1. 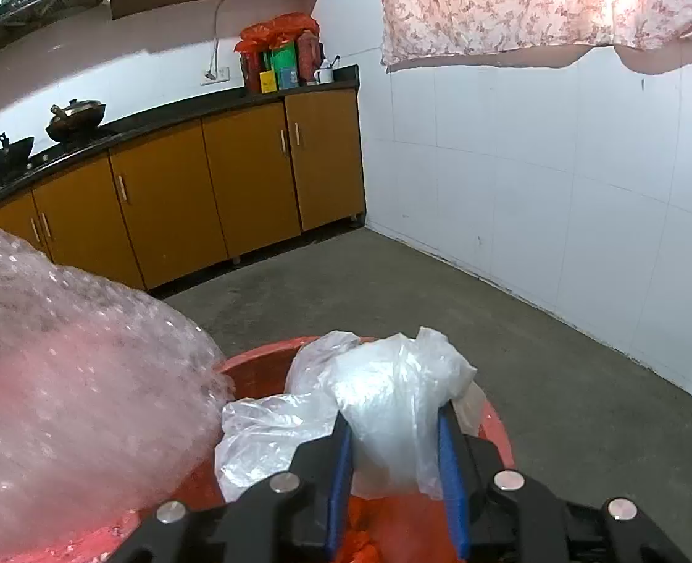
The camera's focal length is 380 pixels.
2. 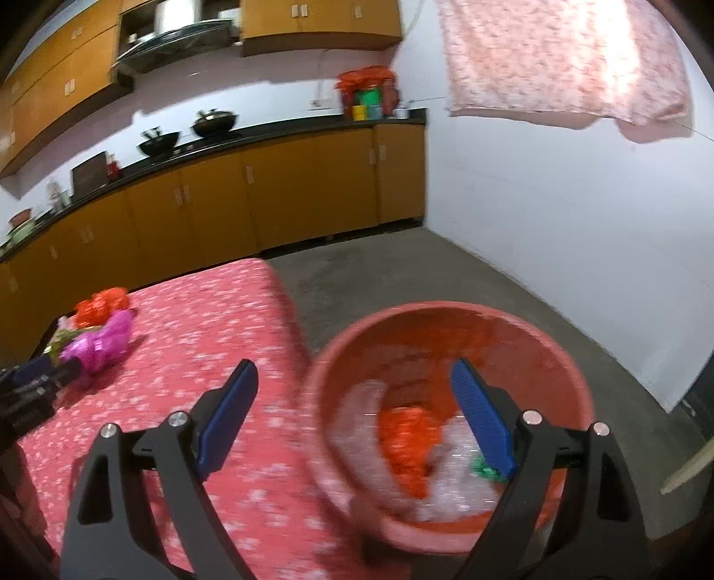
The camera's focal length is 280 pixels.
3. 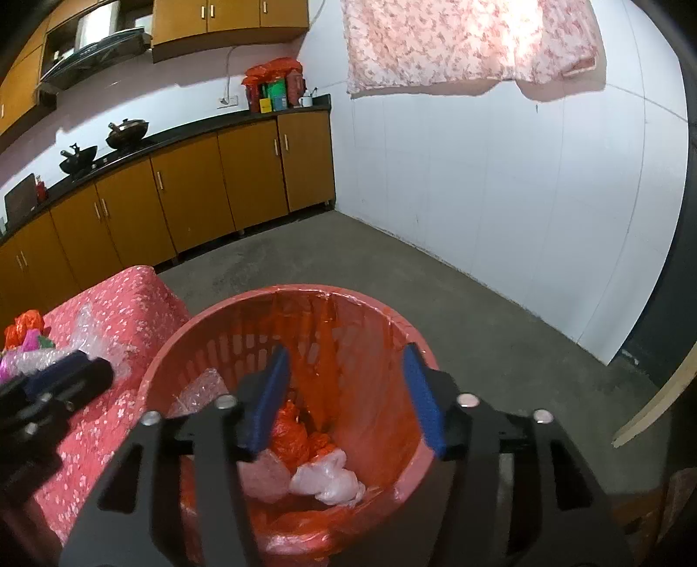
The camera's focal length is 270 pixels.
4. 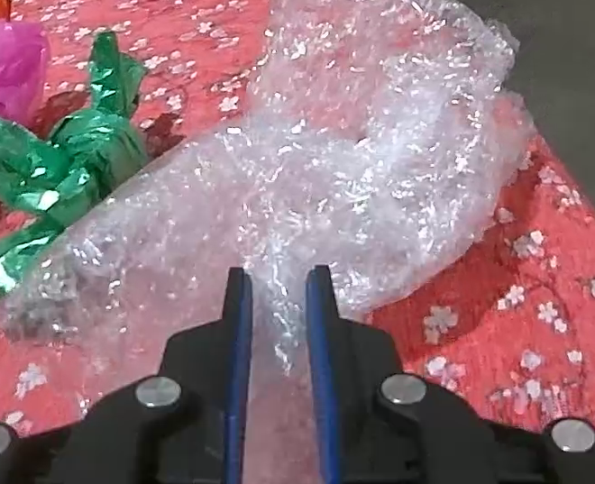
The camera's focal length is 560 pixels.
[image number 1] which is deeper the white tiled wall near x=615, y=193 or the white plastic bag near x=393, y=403 white tiled wall
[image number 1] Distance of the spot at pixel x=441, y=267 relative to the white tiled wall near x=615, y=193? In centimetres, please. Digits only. 83
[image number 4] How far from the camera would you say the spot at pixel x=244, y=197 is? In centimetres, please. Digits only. 13
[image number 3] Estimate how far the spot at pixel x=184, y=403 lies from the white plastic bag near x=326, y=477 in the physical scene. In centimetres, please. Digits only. 19
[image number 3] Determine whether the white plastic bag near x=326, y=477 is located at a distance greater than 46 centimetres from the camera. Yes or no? No.
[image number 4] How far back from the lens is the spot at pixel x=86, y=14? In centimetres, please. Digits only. 32
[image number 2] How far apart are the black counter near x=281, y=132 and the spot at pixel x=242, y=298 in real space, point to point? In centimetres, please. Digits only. 132
